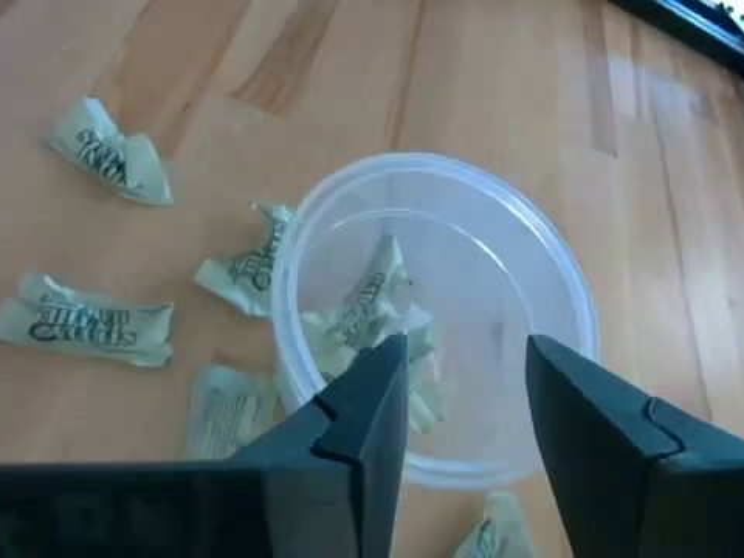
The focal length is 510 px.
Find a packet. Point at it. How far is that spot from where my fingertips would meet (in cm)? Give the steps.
Where the fingertips would meet: pixel (480, 363), depth ≈ 10.9 cm
Packet: pixel (118, 157), depth ≈ 20.7 cm
Ahead = object depth - fingertip depth = 20.7 - 10.9 = 9.8 cm
Right of the fingertips ≈ -14.0 cm
Down from the fingertips ≈ -6.8 cm
Total distance = √(ahead² + right² + down²) = √(9.8² + (-14.0)² + (-6.8)²) = 18.4 cm
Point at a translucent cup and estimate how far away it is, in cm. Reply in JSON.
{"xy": [493, 272], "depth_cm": 20.0}
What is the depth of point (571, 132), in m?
0.356
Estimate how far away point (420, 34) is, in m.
0.335
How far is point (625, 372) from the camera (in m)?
0.282
